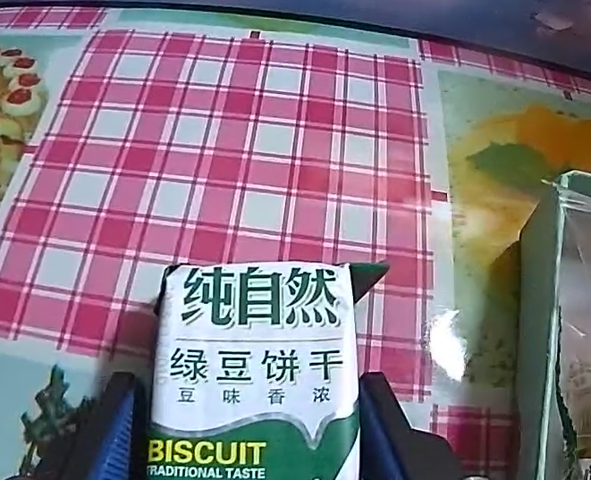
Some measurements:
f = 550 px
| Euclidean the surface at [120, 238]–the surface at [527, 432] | 11.5cm |
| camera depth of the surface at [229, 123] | 16.9cm |
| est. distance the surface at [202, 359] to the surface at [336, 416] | 2.9cm |
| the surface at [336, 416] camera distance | 10.2cm |
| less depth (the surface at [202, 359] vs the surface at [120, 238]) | the surface at [202, 359] |
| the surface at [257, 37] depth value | 19.3cm |
